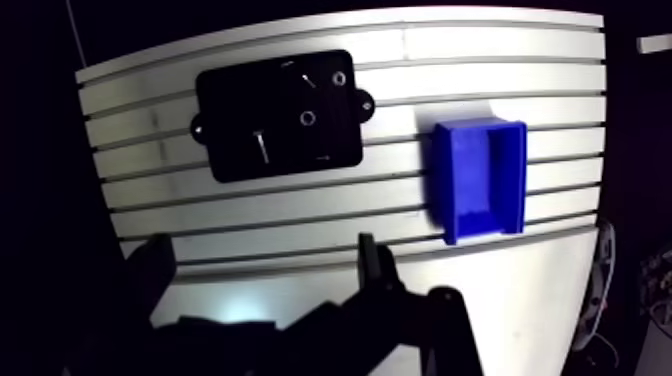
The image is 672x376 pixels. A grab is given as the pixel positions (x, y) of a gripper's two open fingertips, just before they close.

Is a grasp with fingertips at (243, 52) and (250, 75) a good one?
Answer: Yes

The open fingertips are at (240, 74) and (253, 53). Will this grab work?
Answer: No

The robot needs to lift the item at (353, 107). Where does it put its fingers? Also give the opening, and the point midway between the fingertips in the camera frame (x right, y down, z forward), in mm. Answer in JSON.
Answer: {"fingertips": [[286, 158], [289, 179]], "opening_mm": 30, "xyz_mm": [-58, -39, 505]}

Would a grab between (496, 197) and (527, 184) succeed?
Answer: Yes

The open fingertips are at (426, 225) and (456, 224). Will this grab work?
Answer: No

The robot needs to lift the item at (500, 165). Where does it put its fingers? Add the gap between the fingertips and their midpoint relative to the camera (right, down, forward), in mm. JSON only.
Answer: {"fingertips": [[429, 189], [463, 179]], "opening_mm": 47, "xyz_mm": [146, -18, 474]}

